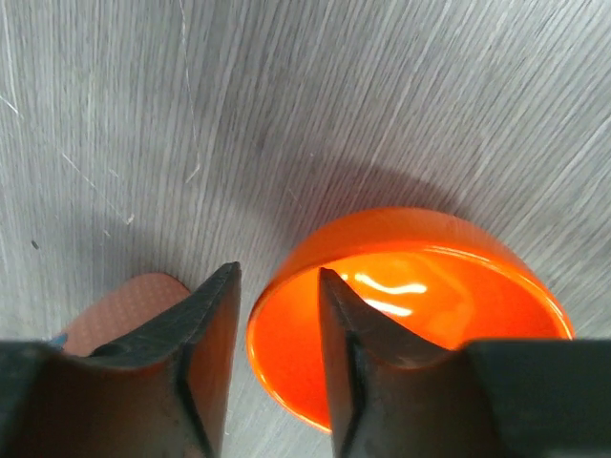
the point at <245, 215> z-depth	19 centimetres.
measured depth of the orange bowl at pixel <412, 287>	19 centimetres.
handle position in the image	Not in frame.
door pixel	Can't see any door.
